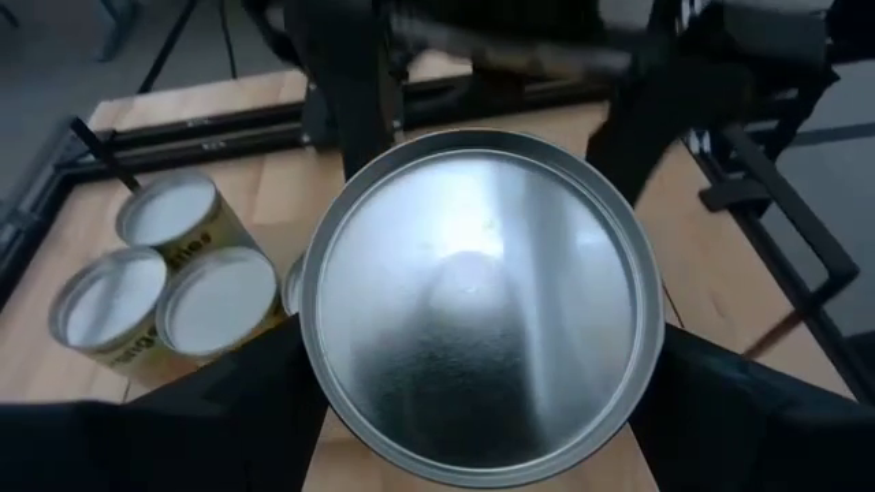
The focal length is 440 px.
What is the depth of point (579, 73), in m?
0.155
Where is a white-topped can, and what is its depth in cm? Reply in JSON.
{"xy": [101, 313], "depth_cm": 24.5}
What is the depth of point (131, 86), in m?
2.375
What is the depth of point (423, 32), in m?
0.151
